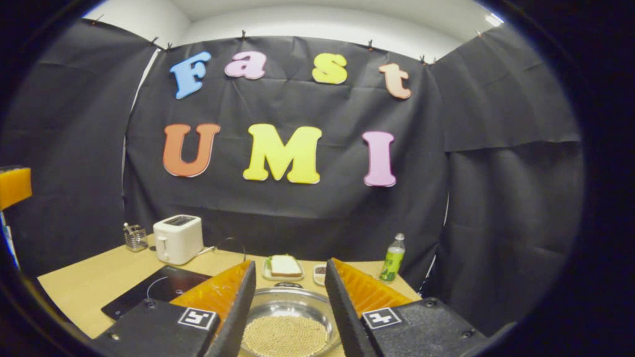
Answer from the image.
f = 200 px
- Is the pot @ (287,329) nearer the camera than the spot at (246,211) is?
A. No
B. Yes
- B
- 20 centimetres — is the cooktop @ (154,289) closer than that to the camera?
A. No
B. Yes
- A
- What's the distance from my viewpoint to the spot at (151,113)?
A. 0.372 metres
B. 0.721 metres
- B
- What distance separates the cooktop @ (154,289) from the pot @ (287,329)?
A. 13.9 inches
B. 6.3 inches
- A
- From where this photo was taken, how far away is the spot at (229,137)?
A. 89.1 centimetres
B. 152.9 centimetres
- A
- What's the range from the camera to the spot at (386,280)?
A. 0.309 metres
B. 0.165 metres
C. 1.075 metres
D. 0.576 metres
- D
